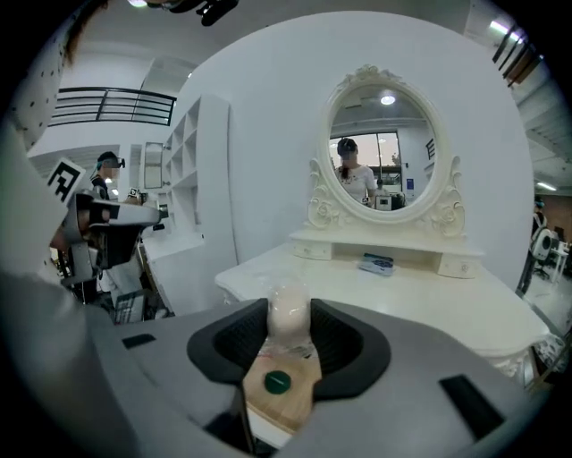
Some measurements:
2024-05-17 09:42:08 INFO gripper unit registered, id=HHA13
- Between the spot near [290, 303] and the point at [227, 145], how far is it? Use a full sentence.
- A string stretched from the point at [227, 145] to the spot near [290, 303] would measure 1.183 metres.
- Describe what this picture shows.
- A gripper with black jaws holds a pale object wrapped in clear plastic in front of a white vanity table with an ornate oval mirror, in which a person is reflected.
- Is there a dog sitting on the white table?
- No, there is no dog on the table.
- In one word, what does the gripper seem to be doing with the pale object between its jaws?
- Holding
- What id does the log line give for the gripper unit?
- The gripper unit's id is HHA13.
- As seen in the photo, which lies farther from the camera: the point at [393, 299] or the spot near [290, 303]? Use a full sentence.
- Of the point at [393, 299] and the spot near [290, 303], the one farther from the camera is the point at [393, 299].
